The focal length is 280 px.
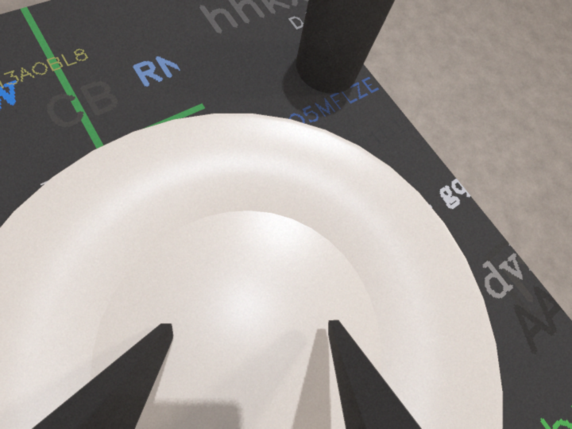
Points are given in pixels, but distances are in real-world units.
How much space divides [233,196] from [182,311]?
0.061m

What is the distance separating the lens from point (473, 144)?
1.105 meters

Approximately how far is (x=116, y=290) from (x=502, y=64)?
5.526 feet

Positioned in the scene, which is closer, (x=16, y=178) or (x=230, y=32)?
(x=16, y=178)

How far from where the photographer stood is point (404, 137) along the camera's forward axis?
7.27 inches

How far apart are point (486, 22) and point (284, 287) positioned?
1.775m

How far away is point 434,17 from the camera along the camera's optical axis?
1286 millimetres

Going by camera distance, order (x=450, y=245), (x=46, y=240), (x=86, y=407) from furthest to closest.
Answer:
1. (x=450, y=245)
2. (x=46, y=240)
3. (x=86, y=407)

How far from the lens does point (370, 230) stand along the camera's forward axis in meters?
0.151

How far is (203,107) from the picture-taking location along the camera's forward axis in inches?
6.74

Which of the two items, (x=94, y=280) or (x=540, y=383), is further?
(x=540, y=383)

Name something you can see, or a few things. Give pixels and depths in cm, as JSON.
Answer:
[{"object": "cylinder", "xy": [338, 41], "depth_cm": 14.9}, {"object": "plate", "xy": [240, 281], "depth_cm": 14.1}]

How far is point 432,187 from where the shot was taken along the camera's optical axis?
176 mm

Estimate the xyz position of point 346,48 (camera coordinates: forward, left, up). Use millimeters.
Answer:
(153, -33, 89)

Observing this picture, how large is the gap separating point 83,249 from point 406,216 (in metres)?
0.158

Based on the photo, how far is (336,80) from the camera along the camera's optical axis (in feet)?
0.574

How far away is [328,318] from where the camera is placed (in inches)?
5.57

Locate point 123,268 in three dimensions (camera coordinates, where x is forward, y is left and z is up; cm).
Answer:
(13.5, 7.7, -2.6)
